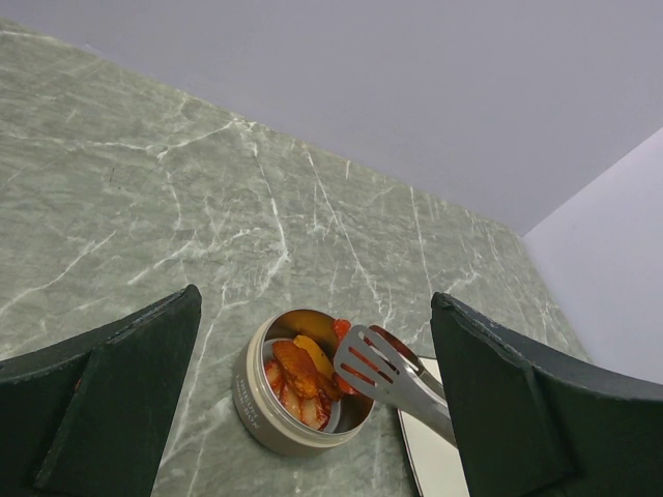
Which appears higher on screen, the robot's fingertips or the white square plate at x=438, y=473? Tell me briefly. In the photo, the robot's fingertips appear higher than the white square plate at x=438, y=473.
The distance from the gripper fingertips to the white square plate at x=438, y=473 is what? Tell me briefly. 31.3 centimeters.
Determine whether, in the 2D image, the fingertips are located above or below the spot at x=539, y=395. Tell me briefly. The fingertips appear above the spot at x=539, y=395 in the 2D image.
